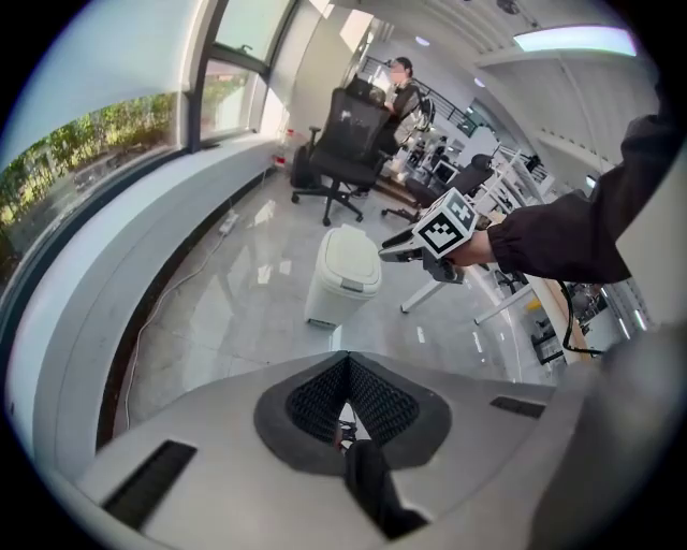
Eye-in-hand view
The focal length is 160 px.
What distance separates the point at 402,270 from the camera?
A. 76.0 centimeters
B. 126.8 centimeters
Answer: B. 126.8 centimeters
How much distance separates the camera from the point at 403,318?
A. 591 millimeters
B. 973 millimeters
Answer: B. 973 millimeters
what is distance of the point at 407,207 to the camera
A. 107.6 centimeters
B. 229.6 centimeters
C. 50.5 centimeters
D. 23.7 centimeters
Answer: B. 229.6 centimeters
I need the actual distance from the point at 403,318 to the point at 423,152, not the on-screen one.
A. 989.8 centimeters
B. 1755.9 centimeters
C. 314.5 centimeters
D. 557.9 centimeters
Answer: D. 557.9 centimeters
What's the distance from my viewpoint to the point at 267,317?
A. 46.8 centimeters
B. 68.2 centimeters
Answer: B. 68.2 centimeters
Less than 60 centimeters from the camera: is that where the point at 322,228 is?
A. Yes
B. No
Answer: B. No
